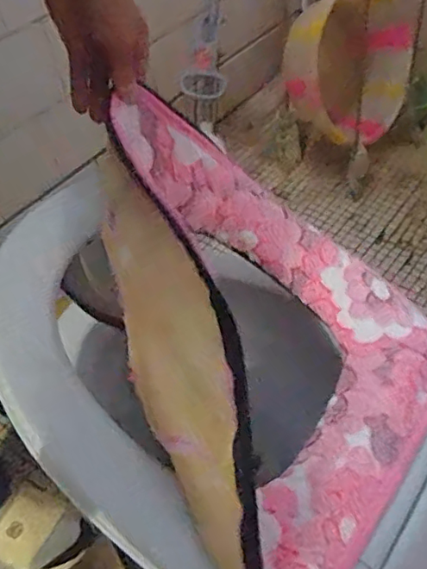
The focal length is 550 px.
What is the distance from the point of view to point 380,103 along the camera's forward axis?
137.0 centimetres

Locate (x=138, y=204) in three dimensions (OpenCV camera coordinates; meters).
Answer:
(-0.062, -0.066, 0.460)

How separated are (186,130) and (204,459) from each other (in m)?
0.312

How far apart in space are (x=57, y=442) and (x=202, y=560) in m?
0.139

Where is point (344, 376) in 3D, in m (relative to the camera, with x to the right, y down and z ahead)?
(0.122, 0.085, 0.504)

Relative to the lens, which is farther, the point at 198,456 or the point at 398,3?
the point at 398,3

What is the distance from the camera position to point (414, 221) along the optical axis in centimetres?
130.8

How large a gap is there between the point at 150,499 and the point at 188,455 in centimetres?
4.7

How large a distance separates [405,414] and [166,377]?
206 millimetres

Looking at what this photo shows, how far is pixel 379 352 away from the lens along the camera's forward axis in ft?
1.650

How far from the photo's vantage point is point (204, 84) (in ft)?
3.970

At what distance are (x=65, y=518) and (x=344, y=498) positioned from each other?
58.3cm

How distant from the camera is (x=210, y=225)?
0.552 m

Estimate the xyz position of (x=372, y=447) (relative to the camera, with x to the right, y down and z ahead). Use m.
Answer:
(0.132, 0.135, 0.450)

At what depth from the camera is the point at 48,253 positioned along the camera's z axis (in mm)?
491

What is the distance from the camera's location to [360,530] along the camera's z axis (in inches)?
16.44

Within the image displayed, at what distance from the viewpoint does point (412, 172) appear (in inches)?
55.99

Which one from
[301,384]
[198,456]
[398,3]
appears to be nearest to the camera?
[198,456]

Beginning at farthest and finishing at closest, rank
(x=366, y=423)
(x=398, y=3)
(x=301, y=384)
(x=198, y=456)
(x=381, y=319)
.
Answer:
(x=398, y=3) → (x=301, y=384) → (x=381, y=319) → (x=366, y=423) → (x=198, y=456)

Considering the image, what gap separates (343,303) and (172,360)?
19.5 cm

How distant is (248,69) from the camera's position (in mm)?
1574

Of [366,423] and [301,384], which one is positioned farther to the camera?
[301,384]
